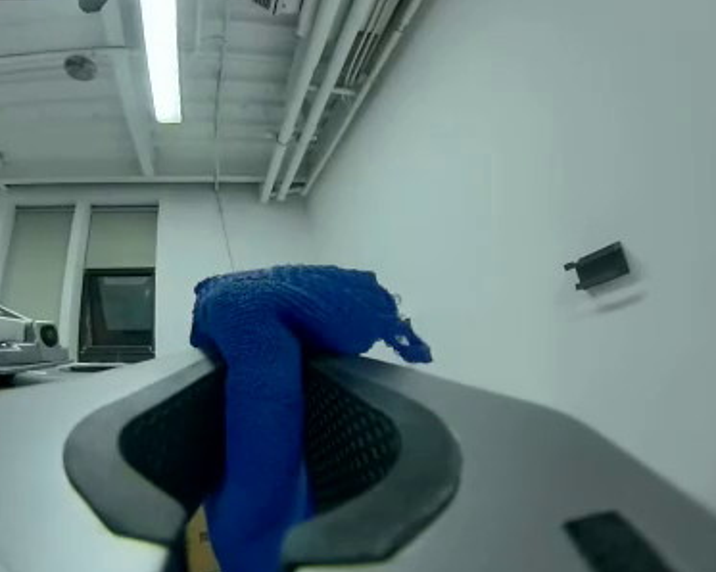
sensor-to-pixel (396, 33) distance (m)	1.25
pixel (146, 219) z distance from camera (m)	2.30
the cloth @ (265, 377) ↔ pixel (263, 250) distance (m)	2.72
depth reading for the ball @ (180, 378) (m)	No ball visible.
